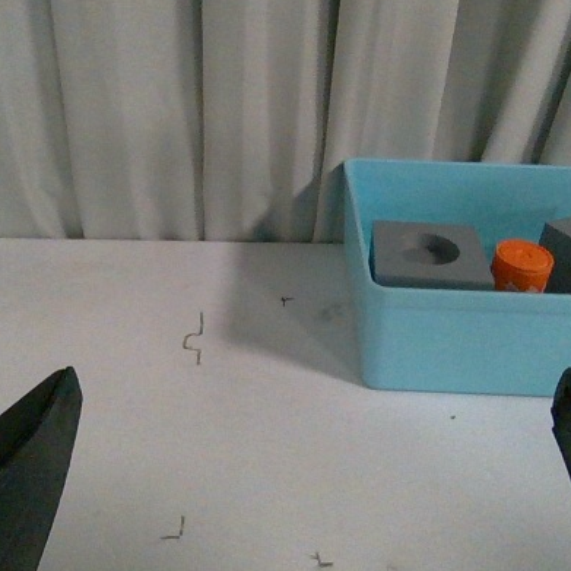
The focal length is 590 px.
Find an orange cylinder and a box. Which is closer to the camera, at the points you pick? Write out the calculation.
Orange cylinder: at (523, 265), depth ≈ 47.6 cm
Box: at (491, 342), depth ≈ 42.7 cm
Depths: 42.7 < 47.6
Answer: box
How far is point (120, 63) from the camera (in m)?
0.53
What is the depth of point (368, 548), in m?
0.35
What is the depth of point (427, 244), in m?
0.50
